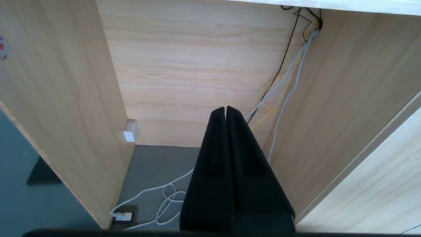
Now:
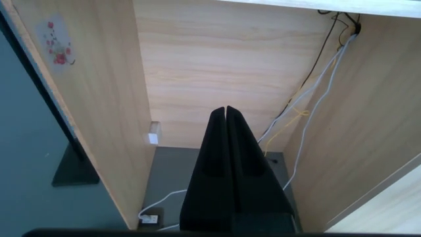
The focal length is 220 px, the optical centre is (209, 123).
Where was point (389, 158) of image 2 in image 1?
[344, 152]
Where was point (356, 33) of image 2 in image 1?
[319, 28]
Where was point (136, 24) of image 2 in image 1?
[101, 21]
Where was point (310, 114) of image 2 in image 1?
[283, 110]
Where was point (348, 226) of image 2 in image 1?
[315, 221]
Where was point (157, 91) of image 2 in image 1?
[130, 89]
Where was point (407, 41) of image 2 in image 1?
[357, 35]
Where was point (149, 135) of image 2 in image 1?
[125, 133]
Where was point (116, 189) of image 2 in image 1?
[78, 185]
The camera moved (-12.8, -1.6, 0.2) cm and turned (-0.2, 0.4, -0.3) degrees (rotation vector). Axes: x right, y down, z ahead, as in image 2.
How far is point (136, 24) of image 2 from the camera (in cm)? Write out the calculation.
Same point in image 1: (101, 21)
Lens distortion: small
Without the rotation = (101, 21) rotated by (0.2, -0.4, 0.3) degrees = (99, 19)
Parallax in x = 99 - 136 = -37 px
Pixels from centre = 99 - 209 = -110 px
Depth = (focal length * move right - pixels from centre * move ahead) / parallax = (220 * (-12.8) - (-110) * 0.2) / (-37) = (-2816 - (-22)) / (-37) = -2794 / (-37) = 75.5 cm
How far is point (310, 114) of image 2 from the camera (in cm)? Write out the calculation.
Same point in image 1: (283, 110)
Lens distortion: small
Without the rotation = (283, 110) rotated by (0.2, -0.4, 0.3) degrees = (281, 110)
Parallax in x = 281 - 310 = -29 px
Pixels from centre = 281 - 209 = 72 px
Depth = (focal length * move right - pixels from centre * move ahead) / parallax = (220 * (-12.8) - 72 * 0.2) / (-29) = (-2816 - 14.4) / (-29) = -2830.4 / (-29) = 97.6 cm
